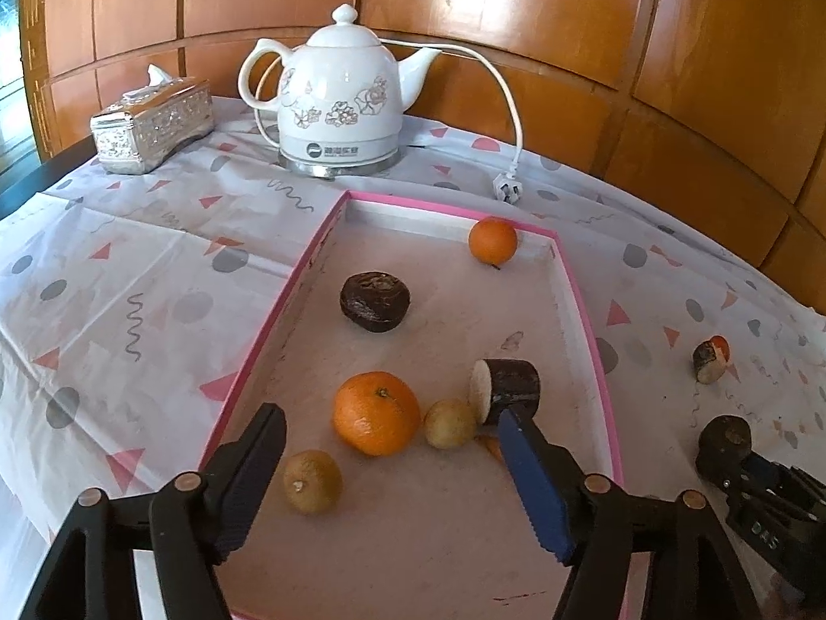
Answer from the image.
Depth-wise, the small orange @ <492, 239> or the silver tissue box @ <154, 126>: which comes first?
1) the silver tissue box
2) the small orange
2) the small orange
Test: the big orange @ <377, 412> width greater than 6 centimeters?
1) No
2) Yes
1) No
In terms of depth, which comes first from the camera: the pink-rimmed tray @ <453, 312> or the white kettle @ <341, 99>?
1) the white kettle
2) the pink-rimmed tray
2) the pink-rimmed tray
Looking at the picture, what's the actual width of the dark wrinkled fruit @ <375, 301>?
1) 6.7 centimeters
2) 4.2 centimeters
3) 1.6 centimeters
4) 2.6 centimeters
2) 4.2 centimeters
